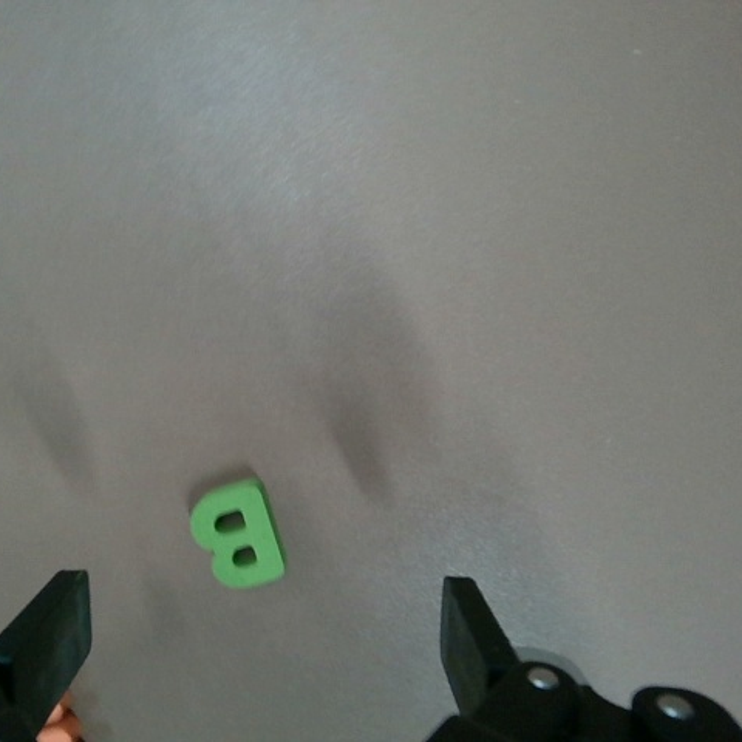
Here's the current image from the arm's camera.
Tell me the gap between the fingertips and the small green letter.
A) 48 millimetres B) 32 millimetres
B)
